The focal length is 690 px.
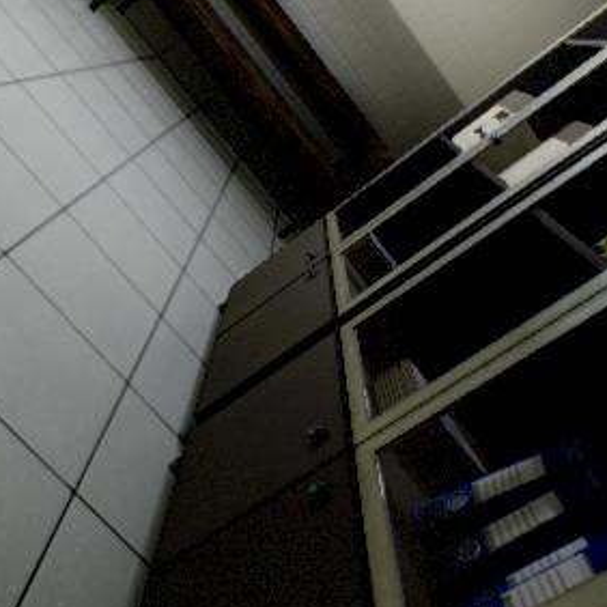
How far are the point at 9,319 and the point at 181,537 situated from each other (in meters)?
0.69

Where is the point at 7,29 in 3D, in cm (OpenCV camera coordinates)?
(-129, -119, 285)

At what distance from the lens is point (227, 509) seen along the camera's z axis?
1.42m

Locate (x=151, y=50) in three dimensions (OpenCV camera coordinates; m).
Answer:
(-1.18, -1.95, 5.15)

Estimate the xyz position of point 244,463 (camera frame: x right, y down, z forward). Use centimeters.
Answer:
(-14, 35, 153)

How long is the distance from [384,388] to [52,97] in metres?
2.04

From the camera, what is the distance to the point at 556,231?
1.49 meters

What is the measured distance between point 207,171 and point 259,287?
6.23ft

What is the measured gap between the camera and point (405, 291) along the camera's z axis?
171cm

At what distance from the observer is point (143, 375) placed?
6.81 feet

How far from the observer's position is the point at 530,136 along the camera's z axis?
7.80 ft

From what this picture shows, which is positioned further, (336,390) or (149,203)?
(149,203)

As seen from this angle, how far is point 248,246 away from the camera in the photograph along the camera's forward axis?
4038mm

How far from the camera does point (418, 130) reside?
5.43 metres

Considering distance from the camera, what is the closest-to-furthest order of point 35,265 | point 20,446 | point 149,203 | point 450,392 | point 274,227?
point 450,392 < point 20,446 < point 35,265 < point 149,203 < point 274,227

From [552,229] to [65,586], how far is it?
4.04ft

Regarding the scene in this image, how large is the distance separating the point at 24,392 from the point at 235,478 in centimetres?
53

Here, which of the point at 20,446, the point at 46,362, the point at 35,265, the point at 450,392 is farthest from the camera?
the point at 35,265

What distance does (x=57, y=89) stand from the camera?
2916mm

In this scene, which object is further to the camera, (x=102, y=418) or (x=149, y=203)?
(x=149, y=203)

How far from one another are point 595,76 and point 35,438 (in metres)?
2.21

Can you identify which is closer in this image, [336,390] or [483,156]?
[336,390]

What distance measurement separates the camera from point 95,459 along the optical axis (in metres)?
1.64
